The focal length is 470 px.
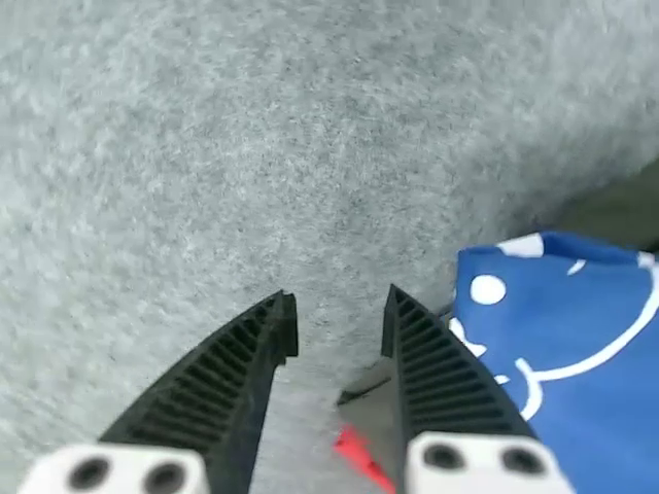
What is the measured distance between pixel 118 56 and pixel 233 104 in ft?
0.165

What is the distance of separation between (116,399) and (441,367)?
0.190m

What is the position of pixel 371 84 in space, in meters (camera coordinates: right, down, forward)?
(0.019, -0.062, 0.188)

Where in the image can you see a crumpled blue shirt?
(577,341)

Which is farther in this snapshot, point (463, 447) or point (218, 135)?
point (218, 135)

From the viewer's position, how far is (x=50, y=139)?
0.659 ft

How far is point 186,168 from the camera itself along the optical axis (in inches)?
7.84

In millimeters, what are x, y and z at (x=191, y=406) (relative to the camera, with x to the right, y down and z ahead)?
(-25, 32, 90)

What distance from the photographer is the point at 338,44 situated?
185 mm

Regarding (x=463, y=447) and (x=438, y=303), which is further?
(x=438, y=303)

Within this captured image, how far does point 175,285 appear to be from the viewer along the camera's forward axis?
0.213 m

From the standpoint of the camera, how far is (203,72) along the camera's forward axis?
19.1 cm

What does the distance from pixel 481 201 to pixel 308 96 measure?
84mm

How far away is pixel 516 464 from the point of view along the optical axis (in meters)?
0.075

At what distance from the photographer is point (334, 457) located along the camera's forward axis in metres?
0.227

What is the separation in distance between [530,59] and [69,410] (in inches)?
10.39

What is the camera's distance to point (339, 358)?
215 mm

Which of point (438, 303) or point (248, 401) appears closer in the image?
point (248, 401)
